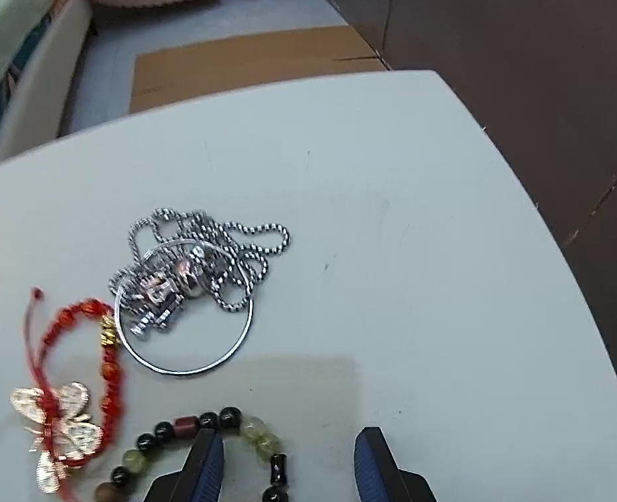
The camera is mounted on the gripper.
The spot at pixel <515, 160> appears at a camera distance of 0.637 meters.
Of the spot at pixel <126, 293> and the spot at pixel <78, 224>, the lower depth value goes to the spot at pixel <126, 293>.
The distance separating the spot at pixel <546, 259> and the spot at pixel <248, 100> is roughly 0.168 meters.
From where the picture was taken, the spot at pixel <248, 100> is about 0.214 meters away.
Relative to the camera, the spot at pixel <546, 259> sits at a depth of 0.158 meters.
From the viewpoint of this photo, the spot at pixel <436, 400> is 0.126 meters away.
